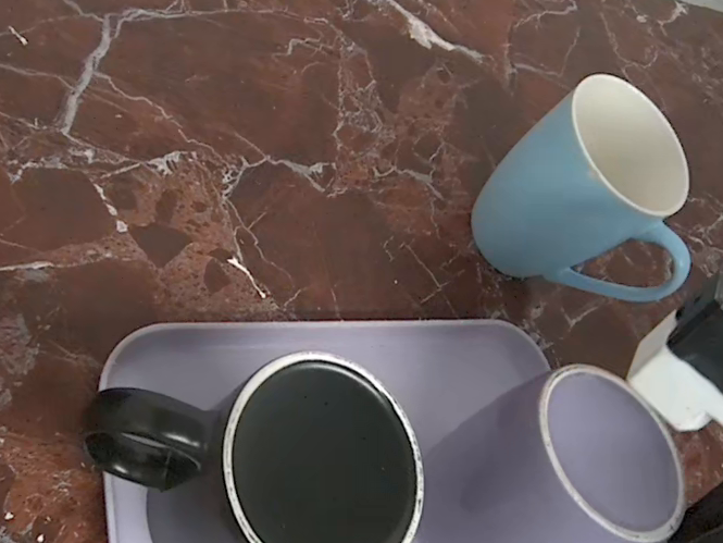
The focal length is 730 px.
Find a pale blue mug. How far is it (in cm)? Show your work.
Location: (574, 175)
Opposite edges: (501, 163), (683, 202)
Span in the image = √((683 - 501)² + (202 - 163)²) = 186 px
Real span ≈ 9.9 cm
Depth = focal length · real span / span in the image = 730 · 9.9 / 186 = 38.9 cm
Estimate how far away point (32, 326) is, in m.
0.335
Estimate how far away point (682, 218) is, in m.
0.577
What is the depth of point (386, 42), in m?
0.505
